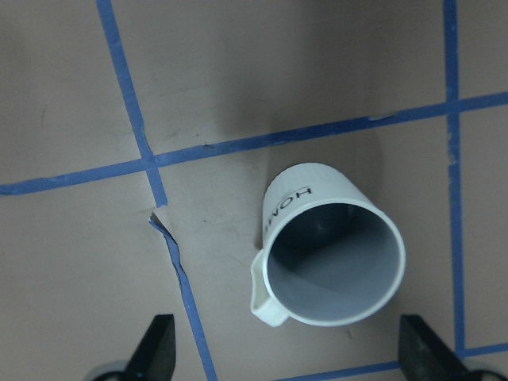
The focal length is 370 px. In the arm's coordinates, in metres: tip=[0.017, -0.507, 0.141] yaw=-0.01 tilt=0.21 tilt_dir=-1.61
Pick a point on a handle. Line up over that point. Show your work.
Handle: pixel (265, 307)
Going straight down, the gripper lands at: (272, 207)
Offset right in the image ≈ -0.007 m
Offset up in the image ≈ -0.041 m
Image right, in the arm's axes = (cos(yaw), sin(yaw)) = (cos(-0.01), sin(-0.01)) = (1.000, -0.010)
Image up, in the arm's axes = (-sin(yaw), cos(yaw)) = (0.010, 1.000)
Move = offset right × image right + offset up × image up = -0.007 × (1.000, -0.010) + (-0.041) × (0.010, 1.000) = (-0.007, -0.041) m
Target = tip + move = (0.017, -0.507) + (-0.007, -0.041) = (0.010, -0.548) m
Distance to move = √((-0.007)² + (-0.041)²) = 0.042 m
Lined up to begin with (within 0.02 m)? 0.042 ≥ 0.02, so no
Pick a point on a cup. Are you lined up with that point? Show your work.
Cup: pixel (327, 267)
Going straight down, the gripper lands at: (272, 207)
Offset right in the image ≈ 0.041 m
Offset up in the image ≈ -0.039 m
Image right, in the arm's axes = (cos(yaw), sin(yaw)) = (cos(-0.01), sin(-0.01)) = (1.000, -0.010)
Image up, in the arm's axes = (-sin(yaw), cos(yaw)) = (0.010, 1.000)
Move = offset right × image right + offset up × image up = 0.041 × (1.000, -0.010) + (-0.039) × (0.010, 1.000) = (0.041, -0.039) m
Target = tip + move = (0.017, -0.507) + (0.041, -0.039) = (0.058, -0.546) m
Distance to move = √(0.041² + (-0.039)²) = 0.057 m
Lined up (within 0.02 m)? 0.057 ≥ 0.02, so no
